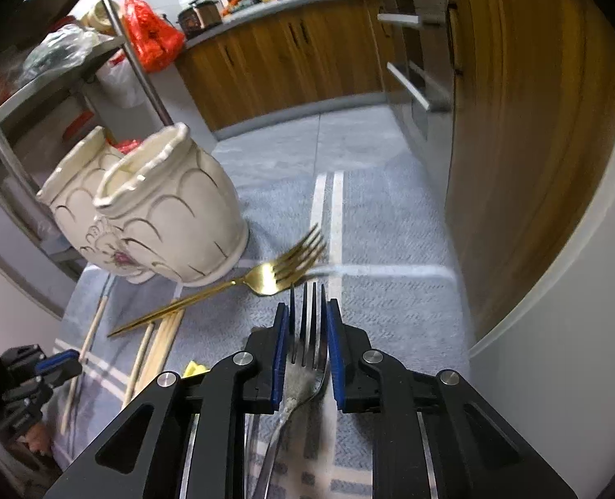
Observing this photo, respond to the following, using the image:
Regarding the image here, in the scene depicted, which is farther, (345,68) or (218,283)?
(345,68)

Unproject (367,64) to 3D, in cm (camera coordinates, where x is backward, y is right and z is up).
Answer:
(-113.1, 33.9, 105.6)

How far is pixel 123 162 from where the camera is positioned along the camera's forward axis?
14.4 centimetres

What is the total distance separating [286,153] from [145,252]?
122.7cm

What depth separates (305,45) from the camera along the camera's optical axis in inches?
41.98

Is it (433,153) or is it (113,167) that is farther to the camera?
(433,153)

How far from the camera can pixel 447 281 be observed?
0.129 m

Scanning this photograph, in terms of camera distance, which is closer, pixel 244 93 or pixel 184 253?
pixel 184 253

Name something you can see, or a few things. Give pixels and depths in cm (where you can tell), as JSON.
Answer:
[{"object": "white wall", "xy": [555, 305]}, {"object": "silver fork", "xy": [307, 371], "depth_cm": 12.2}, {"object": "holder", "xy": [173, 223], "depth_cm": 12.7}, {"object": "gold fork", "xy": [268, 279], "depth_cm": 16.5}]

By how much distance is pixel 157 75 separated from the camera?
101.5cm

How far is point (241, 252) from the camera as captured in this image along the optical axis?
0.600 feet

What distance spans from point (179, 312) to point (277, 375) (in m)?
0.128

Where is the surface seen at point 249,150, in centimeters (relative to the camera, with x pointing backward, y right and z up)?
(-139.7, -34.4, 59.0)

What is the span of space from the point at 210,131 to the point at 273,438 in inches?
73.15

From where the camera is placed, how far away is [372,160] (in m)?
1.029

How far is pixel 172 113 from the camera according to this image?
1204mm

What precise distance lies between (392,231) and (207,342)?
0.464 ft

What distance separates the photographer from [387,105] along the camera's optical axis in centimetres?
131.8
